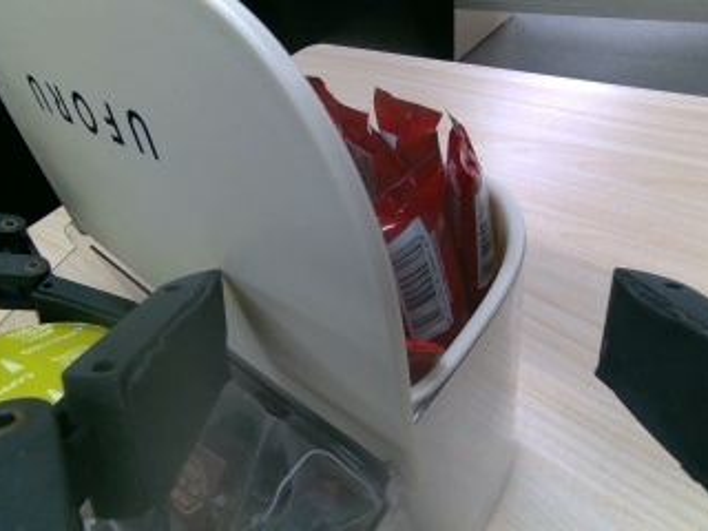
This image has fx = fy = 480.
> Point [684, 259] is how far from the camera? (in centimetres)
~25.5 centimetres.
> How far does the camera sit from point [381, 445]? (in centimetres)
~9.3 centimetres.
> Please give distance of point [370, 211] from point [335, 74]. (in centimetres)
~50.8 centimetres.
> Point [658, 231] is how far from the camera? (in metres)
~0.273 metres.
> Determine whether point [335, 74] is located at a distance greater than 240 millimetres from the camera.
Yes.
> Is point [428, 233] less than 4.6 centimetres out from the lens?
No.
